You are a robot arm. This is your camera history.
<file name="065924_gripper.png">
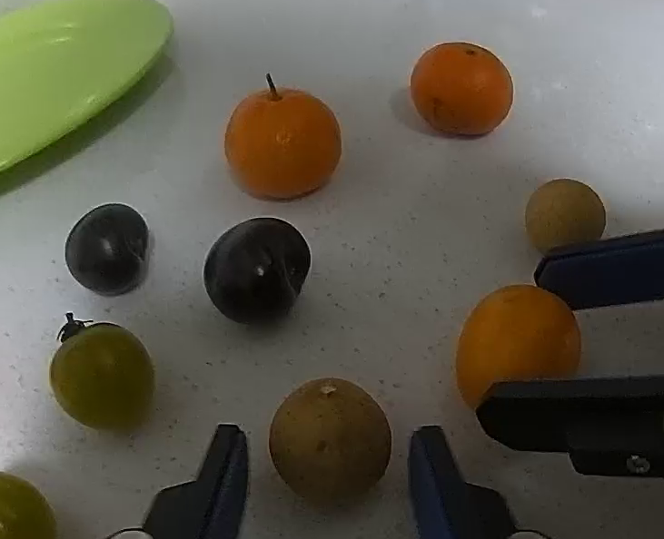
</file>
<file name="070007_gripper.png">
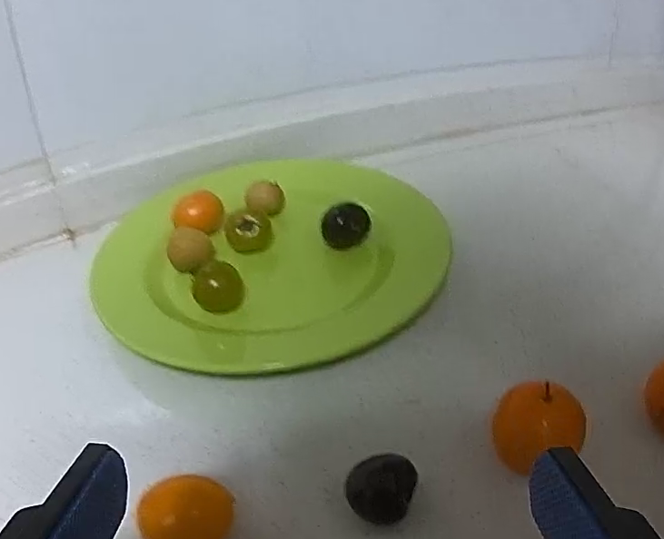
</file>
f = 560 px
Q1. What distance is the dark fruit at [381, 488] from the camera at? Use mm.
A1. 192 millimeters

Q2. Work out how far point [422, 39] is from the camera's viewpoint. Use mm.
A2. 456 millimeters

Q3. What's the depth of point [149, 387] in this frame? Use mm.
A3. 269 millimeters

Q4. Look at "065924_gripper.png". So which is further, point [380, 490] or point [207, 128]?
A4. point [207, 128]

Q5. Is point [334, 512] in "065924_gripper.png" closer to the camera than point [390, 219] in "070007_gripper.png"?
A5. yep

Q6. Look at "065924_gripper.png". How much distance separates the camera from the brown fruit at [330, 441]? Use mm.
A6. 109 millimeters

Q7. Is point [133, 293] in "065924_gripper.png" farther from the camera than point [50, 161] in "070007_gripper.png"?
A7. nope

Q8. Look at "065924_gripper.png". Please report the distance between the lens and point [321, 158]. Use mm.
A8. 185 millimeters

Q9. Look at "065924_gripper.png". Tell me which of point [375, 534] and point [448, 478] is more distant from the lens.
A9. point [375, 534]

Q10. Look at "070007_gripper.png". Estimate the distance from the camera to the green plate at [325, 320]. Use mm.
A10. 294 millimeters

